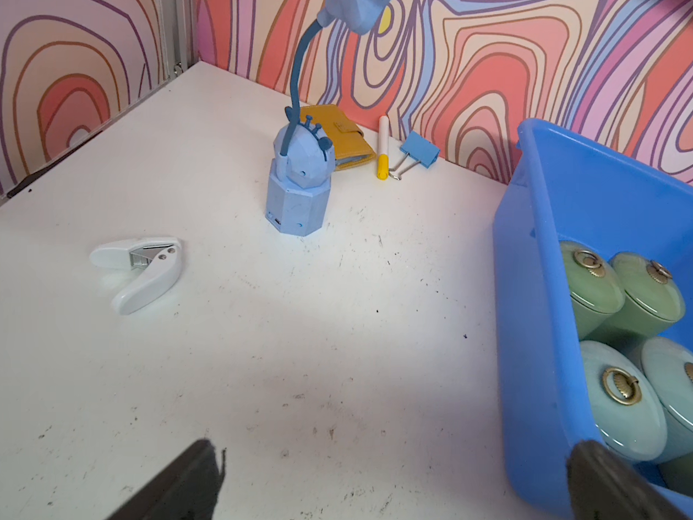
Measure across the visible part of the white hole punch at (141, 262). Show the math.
Physical size ≈ 4.9 cm
Opposite edges: (130, 239), (157, 297)
Size in the image = √((157 - 130)² + (297 - 239)²) = 64 px
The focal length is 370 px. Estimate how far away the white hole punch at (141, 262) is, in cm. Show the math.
Distance from the camera = focal length × physical size / size in the image = 370 × 4.9 / 64 = 28.3 cm
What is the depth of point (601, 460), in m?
0.08
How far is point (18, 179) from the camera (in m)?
0.36
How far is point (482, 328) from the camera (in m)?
0.38
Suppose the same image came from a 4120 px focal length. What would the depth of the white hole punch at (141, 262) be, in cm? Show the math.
Distance from the camera = focal length × physical size / size in the image = 4120 × 4.9 / 64 = 315.4 cm
